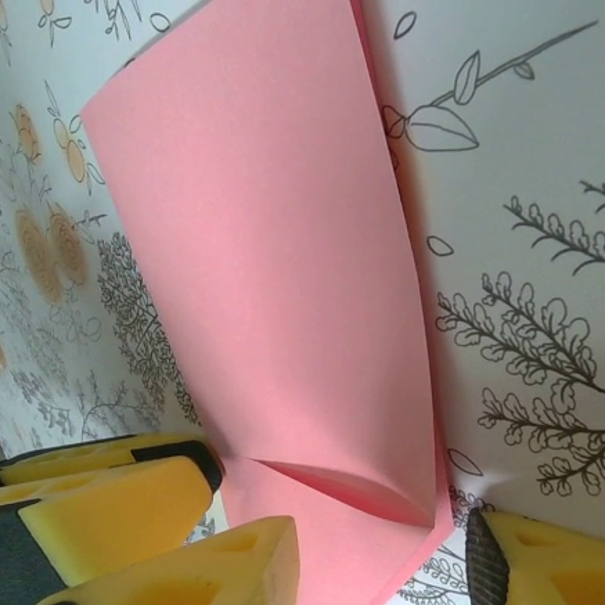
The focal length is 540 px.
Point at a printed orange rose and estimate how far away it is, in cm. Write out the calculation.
Position in the image: (32, 238)
Endpoints: (22, 211), (55, 302)
Span in the image = √((55 − 22)² + (302 − 211)²) = 97 px
Actual span ≈ 3.8 cm
Distance from the camera = focal length × actual span / span in the image = 540 × 3.8 / 97 = 21.2 cm
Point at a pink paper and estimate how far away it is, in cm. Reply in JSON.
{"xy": [238, 139], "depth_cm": 10.0}
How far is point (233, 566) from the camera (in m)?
0.071
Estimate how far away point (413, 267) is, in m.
0.085
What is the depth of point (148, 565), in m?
0.071
